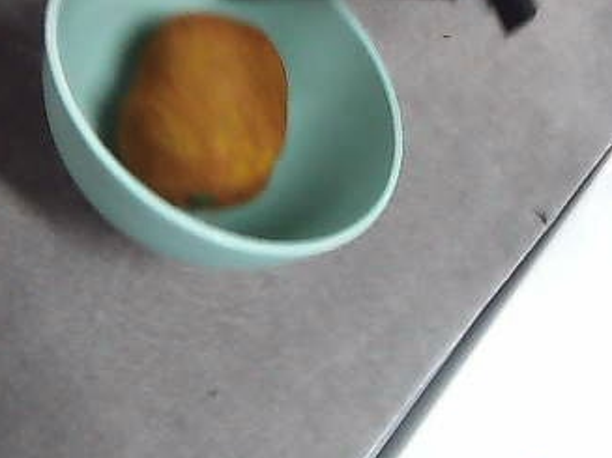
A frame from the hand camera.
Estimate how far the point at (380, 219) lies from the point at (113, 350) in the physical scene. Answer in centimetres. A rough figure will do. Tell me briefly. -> Just about 14 cm.
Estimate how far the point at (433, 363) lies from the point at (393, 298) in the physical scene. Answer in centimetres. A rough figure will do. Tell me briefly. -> Just about 3 cm.
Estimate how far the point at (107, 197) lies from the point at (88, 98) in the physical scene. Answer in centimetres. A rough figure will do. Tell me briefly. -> Just about 6 cm.
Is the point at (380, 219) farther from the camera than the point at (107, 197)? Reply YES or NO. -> YES
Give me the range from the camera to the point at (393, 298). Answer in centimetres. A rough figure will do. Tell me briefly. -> 38 cm from the camera.
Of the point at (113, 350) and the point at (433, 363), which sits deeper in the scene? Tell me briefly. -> The point at (433, 363) is farther.
